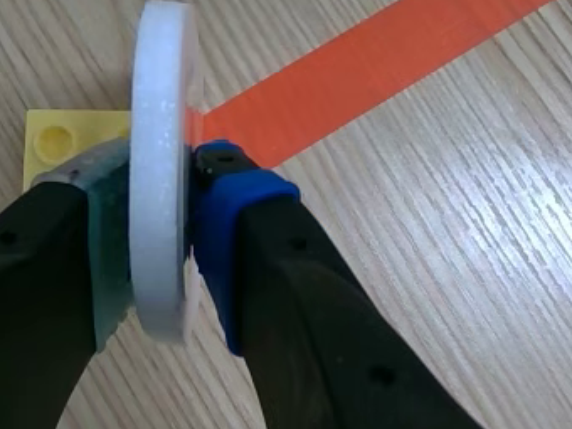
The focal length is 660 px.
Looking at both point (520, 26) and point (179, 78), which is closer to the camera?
point (179, 78)

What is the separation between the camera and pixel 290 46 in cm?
16.4

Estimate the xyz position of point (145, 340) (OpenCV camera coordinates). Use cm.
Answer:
(-3.4, 3.0, 15.9)

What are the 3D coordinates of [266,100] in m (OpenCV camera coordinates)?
(-0.005, -0.029, 0.163)

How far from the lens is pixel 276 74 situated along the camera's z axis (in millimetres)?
163

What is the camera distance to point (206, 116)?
161 millimetres

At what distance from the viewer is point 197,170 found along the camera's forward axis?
0.114 m

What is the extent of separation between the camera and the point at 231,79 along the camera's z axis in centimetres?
16.2

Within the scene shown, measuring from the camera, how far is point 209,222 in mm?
107

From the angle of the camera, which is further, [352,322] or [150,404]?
[150,404]

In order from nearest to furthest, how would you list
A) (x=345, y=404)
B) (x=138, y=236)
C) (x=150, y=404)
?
(x=345, y=404) → (x=138, y=236) → (x=150, y=404)

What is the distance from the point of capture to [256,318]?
0.322 ft

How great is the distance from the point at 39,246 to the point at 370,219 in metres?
0.094

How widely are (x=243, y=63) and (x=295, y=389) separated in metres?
0.102

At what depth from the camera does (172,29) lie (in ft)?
0.314

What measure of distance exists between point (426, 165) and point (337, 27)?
0.041 metres

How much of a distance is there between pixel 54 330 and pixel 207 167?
0.037 metres

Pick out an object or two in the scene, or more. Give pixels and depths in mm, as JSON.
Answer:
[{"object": "white plaque", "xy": [162, 86], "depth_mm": 93}]
